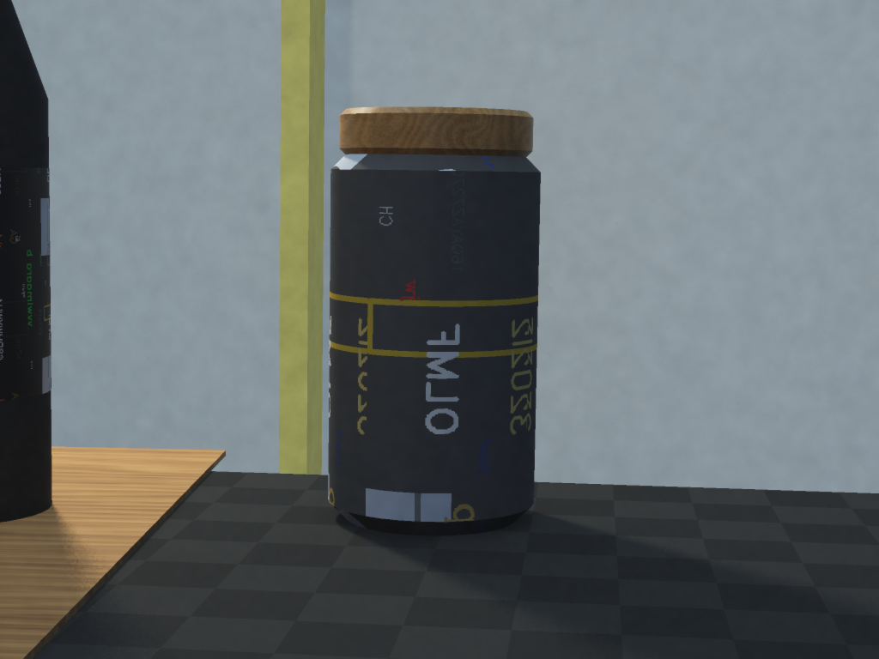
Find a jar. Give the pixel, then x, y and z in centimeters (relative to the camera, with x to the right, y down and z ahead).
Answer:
(433, 319), at (-0.2, -0.3, 49.8)

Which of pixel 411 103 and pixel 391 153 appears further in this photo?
pixel 411 103

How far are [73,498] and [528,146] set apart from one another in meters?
0.20

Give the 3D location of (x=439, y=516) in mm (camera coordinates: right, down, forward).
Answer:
(0, 60, 504)

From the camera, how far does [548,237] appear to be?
3.69 metres

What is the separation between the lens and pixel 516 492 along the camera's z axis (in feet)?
1.70

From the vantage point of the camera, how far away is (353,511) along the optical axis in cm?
51.5

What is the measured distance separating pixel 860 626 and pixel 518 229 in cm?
16.8

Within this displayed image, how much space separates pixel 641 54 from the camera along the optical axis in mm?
3581

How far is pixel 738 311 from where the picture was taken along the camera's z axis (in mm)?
3557

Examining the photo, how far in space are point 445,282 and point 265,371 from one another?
11.508 feet

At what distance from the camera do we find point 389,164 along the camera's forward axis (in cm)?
49.8

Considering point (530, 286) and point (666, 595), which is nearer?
point (666, 595)

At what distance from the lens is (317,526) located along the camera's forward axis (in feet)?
1.71

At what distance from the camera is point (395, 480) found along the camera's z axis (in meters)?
0.51

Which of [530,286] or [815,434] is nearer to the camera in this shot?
[530,286]

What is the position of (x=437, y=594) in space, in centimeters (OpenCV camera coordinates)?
(-0.1, 7.4, 44.0)

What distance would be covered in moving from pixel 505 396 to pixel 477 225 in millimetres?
57
